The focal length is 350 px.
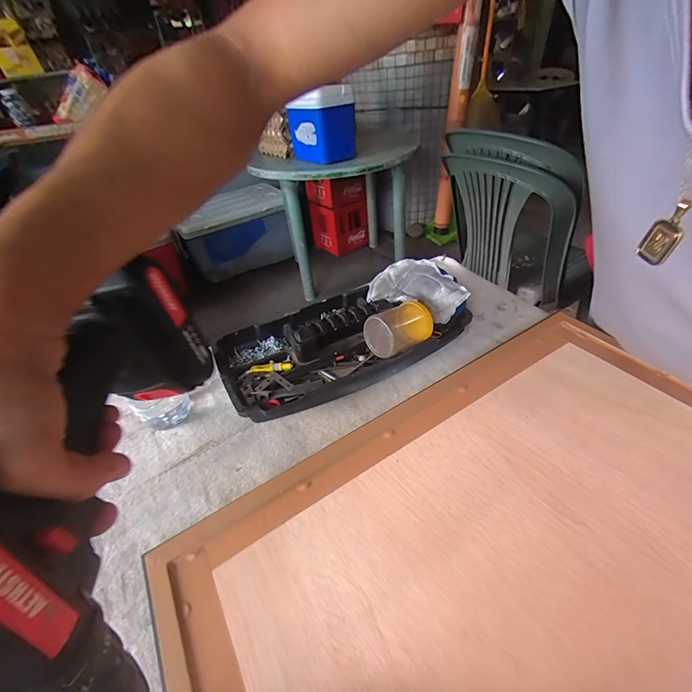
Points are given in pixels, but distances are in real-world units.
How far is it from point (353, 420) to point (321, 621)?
0.211 m

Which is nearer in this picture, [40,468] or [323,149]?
[40,468]

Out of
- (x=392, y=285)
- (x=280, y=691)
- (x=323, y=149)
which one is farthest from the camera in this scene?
(x=323, y=149)

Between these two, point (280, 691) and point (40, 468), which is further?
point (280, 691)

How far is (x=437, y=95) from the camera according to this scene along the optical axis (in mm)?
2148

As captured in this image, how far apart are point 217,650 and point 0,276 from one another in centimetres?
29.8

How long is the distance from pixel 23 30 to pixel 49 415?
2.853 metres

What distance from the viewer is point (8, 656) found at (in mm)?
127

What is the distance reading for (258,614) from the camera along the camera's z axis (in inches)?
11.32

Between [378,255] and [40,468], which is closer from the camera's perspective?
[40,468]

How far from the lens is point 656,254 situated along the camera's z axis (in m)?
0.157

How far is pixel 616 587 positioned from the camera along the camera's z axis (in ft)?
0.938

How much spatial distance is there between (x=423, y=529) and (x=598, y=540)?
153 mm

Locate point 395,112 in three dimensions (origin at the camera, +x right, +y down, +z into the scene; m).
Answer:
(0.291, -1.361, 2.063)

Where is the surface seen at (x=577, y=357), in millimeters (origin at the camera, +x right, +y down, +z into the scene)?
(312, 16, 477)

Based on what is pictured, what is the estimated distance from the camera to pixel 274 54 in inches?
8.69

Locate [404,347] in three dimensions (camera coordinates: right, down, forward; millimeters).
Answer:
(78, 2, 468)

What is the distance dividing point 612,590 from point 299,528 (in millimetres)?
265

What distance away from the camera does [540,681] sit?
243 millimetres

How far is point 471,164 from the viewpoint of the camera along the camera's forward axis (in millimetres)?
1035

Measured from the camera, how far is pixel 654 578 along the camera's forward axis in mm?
289

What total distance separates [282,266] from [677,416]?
2.402 metres

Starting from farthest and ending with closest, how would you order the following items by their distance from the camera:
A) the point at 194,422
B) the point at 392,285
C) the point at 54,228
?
the point at 392,285
the point at 194,422
the point at 54,228
